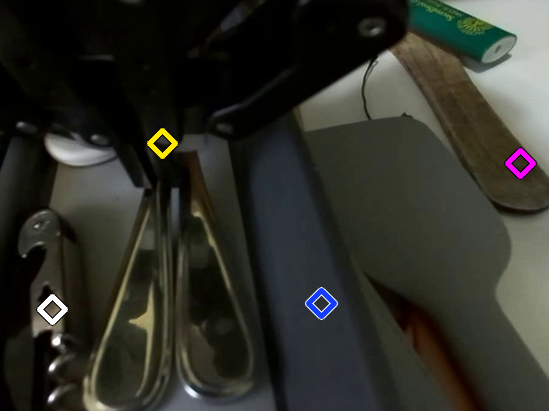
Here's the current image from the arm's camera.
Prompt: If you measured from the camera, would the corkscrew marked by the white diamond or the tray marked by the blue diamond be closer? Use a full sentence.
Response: Of the corkscrew marked by the white diamond and the tray marked by the blue diamond, the lower depth value goes to the tray.

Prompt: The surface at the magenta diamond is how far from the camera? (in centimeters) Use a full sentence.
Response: The distance between the lens and the surface at the magenta diamond is 19 cm.

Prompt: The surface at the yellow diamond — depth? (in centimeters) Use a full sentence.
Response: The surface at the yellow diamond sits 13 cm from the camera.

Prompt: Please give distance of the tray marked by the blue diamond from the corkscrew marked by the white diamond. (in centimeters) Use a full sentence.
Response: The estimated distance from the corkscrew marked by the white diamond to the tray marked by the blue diamond is 8 cm.

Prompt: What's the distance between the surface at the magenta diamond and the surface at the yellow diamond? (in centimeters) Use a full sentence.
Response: In the real scene, the surface at the magenta diamond and the surface at the yellow diamond are separated by 15 cm, point to point.

